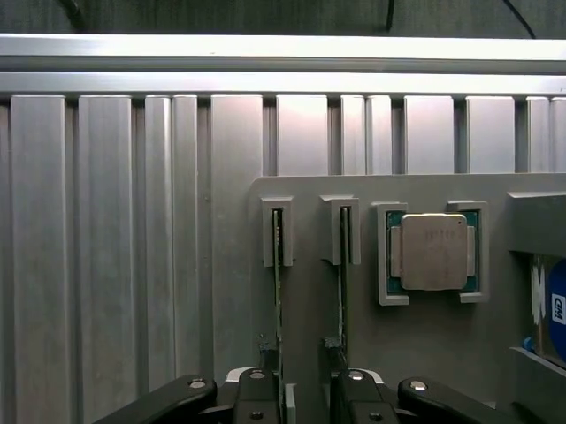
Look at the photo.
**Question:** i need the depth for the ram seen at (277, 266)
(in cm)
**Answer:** 17.9 cm

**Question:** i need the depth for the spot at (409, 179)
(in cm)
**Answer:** 21.0 cm

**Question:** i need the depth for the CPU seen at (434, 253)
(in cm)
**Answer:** 19.5 cm

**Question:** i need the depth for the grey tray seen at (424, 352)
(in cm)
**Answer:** 20.9 cm

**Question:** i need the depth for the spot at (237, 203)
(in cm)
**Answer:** 21.0 cm

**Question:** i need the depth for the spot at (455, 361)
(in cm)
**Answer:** 21.1 cm

